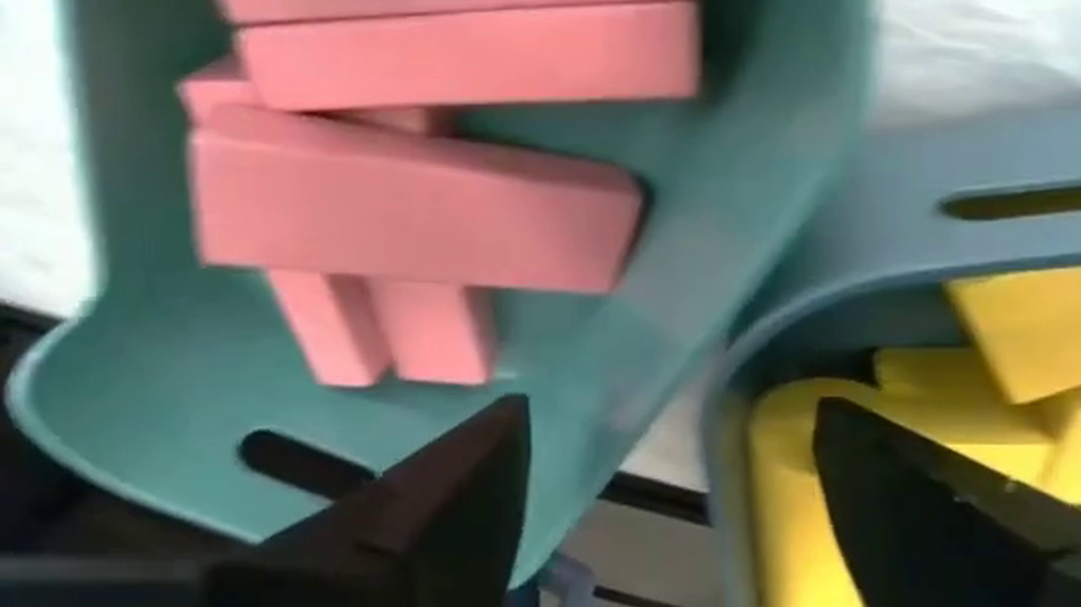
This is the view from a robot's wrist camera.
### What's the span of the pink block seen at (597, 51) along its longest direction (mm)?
71

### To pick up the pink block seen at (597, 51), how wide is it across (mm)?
13

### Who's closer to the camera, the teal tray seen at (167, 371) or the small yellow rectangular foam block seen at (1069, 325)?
small yellow rectangular foam block

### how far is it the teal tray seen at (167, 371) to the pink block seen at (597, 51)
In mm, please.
107

